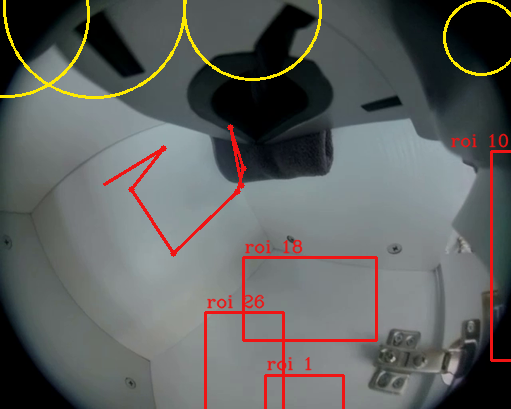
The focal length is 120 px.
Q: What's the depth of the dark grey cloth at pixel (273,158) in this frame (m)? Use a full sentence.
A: The dark grey cloth at pixel (273,158) is at a depth of 0.11 m.
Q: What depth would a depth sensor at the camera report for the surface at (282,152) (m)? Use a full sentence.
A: From where the picture was taken, the surface at (282,152) is about 0.10 m away.
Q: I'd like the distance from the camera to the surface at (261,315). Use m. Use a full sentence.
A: Relative to the camera, the surface at (261,315) sits at a depth of 0.11 m.
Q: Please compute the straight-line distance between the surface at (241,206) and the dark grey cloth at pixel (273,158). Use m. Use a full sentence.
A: Taking depth into account, the surface at (241,206) and the dark grey cloth at pixel (273,158) are 0.11 m apart.
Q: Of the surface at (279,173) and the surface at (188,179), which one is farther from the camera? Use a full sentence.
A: Of the two, the surface at (188,179) and the surface at (279,173), the farther is the surface at (188,179).
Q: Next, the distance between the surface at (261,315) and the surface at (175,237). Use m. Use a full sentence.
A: As the crow flies, the surface at (261,315) to the surface at (175,237) is 0.14 m.
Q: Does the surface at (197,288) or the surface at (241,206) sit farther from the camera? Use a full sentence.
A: Between the surface at (197,288) and the surface at (241,206), the more distant from the lens is the surface at (241,206).
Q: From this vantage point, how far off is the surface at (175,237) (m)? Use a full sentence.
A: The image puts the surface at (175,237) at a depth of 0.13 m.
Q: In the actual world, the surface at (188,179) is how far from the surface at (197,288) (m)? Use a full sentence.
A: distance from the surface at (188,179) to the surface at (197,288) is roughly 0.15 m
